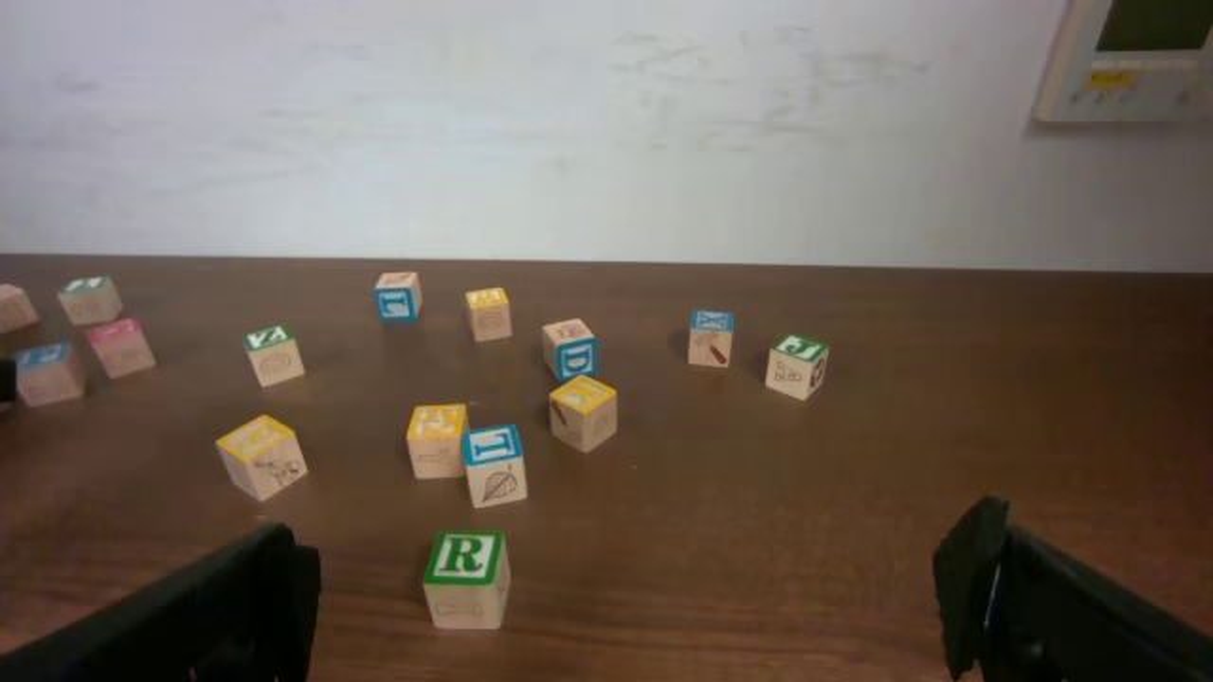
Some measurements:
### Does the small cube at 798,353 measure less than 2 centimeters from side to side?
Nope

